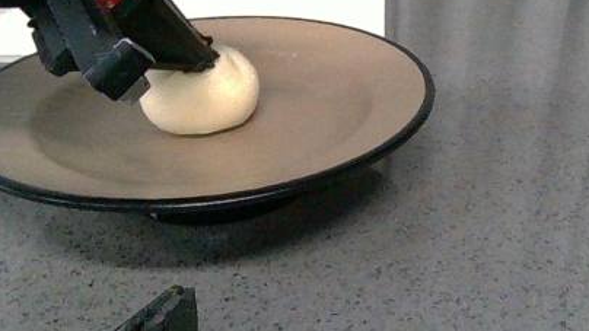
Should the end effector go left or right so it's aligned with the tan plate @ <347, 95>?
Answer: Left
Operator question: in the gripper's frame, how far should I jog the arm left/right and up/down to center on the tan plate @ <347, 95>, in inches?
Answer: 0.9 inches to the left, 2.1 inches down
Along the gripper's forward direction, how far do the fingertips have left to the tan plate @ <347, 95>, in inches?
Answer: 8.8 inches
